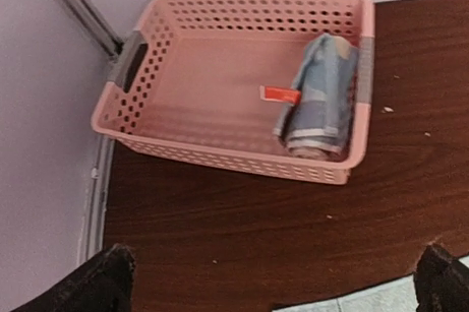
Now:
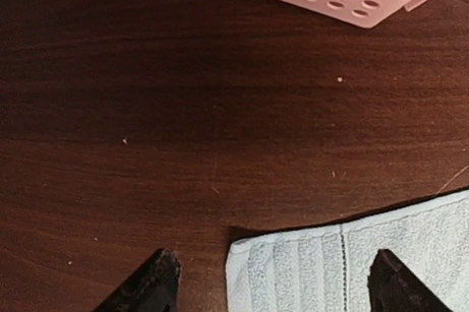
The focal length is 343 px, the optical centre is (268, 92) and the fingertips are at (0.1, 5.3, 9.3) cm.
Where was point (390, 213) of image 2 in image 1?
[368, 290]
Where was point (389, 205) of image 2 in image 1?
[370, 285]
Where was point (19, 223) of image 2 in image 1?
[157, 309]
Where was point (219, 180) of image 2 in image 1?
[266, 278]
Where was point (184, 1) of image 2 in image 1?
[240, 186]
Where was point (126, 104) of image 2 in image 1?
[213, 242]
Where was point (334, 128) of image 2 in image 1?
[328, 244]
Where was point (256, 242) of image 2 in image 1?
[287, 310]
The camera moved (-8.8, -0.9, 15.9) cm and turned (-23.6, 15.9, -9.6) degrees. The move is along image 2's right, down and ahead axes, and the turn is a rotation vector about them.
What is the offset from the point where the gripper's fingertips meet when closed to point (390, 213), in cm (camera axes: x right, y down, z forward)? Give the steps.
In image 1: (368, 290)
Lens distortion: noticeable, but triangulation still works here
Without the rotation = (368, 290) rotated by (23.6, -15.9, 9.6) degrees = (245, 131)
Shift in x = 245 - 390 = -145 px
Pixels from centre = 245 - 268 = -23 px
Depth = (focal length × move right - pixels from centre × move ahead) / shift = (343 × (-8.8) - (-23) × 15.9) / (-145) = (-3018.4 - (-365.7)) / (-145) = -2652.7 / (-145) = 18.3 cm
Right of the camera ≈ 7.1 cm
Down from the camera ≈ 7.1 cm
From the fingertips = (right, down, depth) - fingertips = (7.1, 7.1, 18.3) - (0.1, 5.3, 9.3) = (7.0, 1.8, 9.0) cm
Between the fingers? no
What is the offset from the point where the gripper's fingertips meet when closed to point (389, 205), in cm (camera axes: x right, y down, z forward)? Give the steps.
In image 1: (370, 285)
Lens distortion: noticeable, but triangulation still works here
Without the rotation = (370, 285) rotated by (23.6, -15.9, 9.6) degrees = (247, 128)
Shift in x = 247 - 389 = -142 px
Pixels from centre = 247 - 268 = -21 px
Depth = (focal length × move right - pixels from centre × move ahead) / shift = (343 × (-8.8) - (-21) × 15.9) / (-142) = (-3018.4 - (-333.9)) / (-142) = -2684.5 / (-142) = 18.9 cm
Right of the camera ≈ 7.2 cm
Down from the camera ≈ 6.8 cm
From the fingertips = (right, down, depth) - fingertips = (7.2, 6.8, 18.9) - (0.1, 5.3, 9.3) = (7.1, 1.5, 9.6) cm
Between the fingers? no
